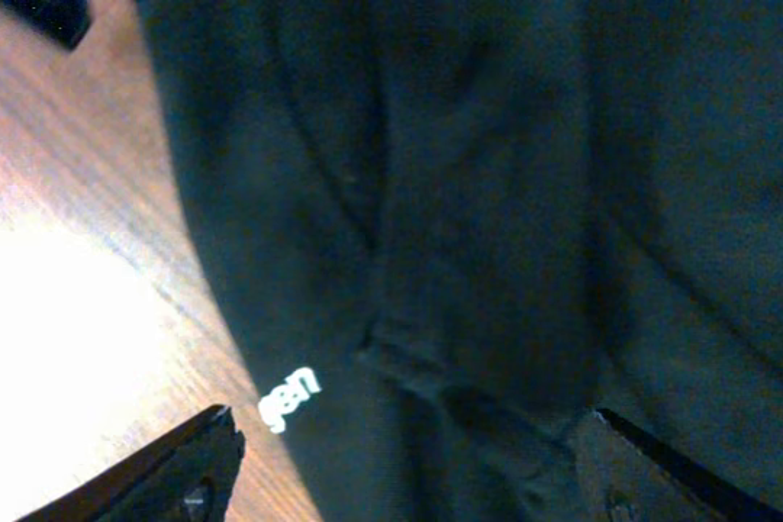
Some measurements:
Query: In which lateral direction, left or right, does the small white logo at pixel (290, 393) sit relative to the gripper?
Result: Pretty sure it's left.
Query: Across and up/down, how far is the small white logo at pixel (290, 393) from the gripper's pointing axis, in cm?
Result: It's 3.8 cm left and 3.1 cm down in the gripper's frame.
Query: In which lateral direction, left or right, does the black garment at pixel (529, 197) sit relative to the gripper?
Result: Pretty sure it's right.
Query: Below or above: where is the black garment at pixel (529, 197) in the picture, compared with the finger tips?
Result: The black garment at pixel (529, 197) appears above the finger tips in the picture.
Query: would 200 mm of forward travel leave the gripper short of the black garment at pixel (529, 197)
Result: no
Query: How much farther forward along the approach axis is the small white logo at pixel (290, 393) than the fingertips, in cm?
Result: 4.8 cm ahead.
